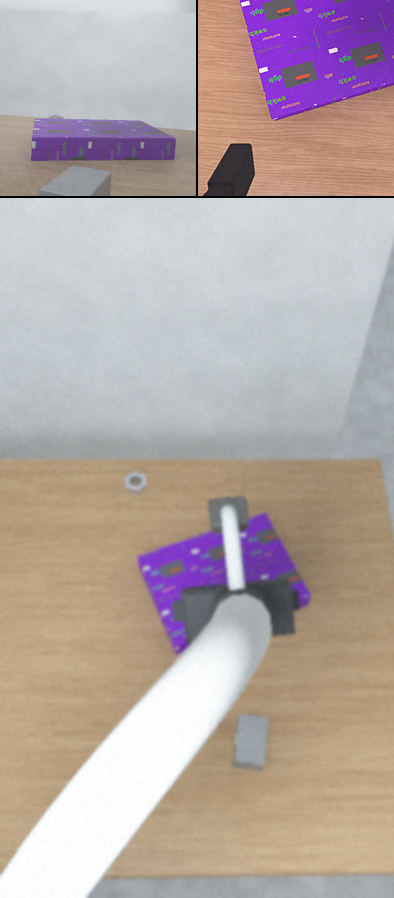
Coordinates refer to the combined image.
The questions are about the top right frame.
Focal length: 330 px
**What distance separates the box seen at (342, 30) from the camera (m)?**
0.356m

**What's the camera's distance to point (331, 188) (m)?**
0.368m

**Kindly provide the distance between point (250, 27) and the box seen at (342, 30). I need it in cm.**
10.0cm

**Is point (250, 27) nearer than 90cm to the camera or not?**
yep

